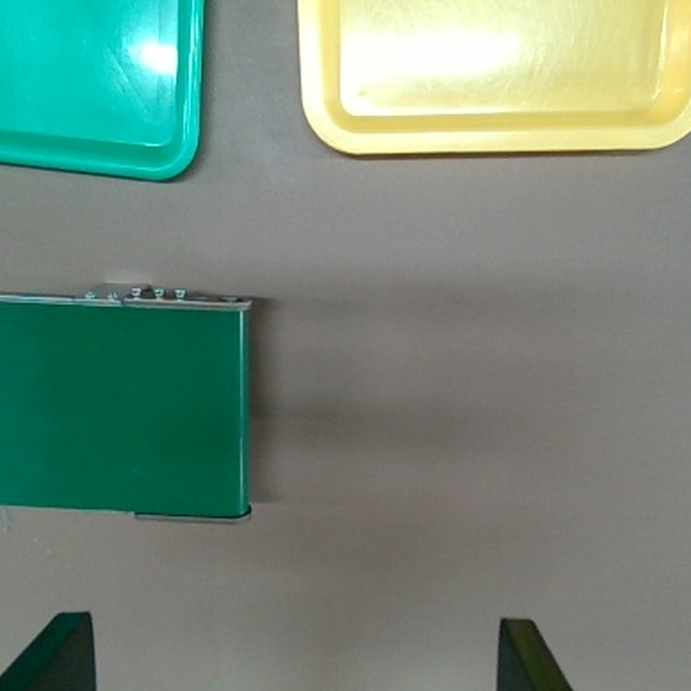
Which way and how far, horizontally and vertically, to line the fingers up with the yellow tray at (433, 52)?
=> 2.8 in to the right; 9.6 in up
what's the forward distance to the yellow tray at (433, 52) from the fingertips along the gripper's pointing direction
=> 12.7 in
